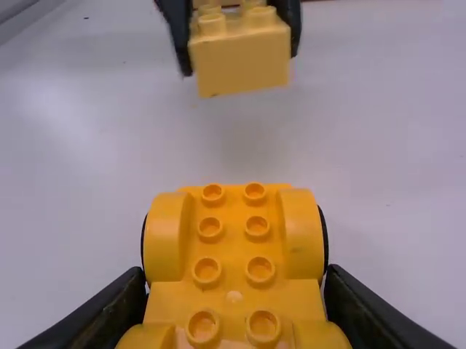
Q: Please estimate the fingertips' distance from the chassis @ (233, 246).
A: Something like 0.5 inches.
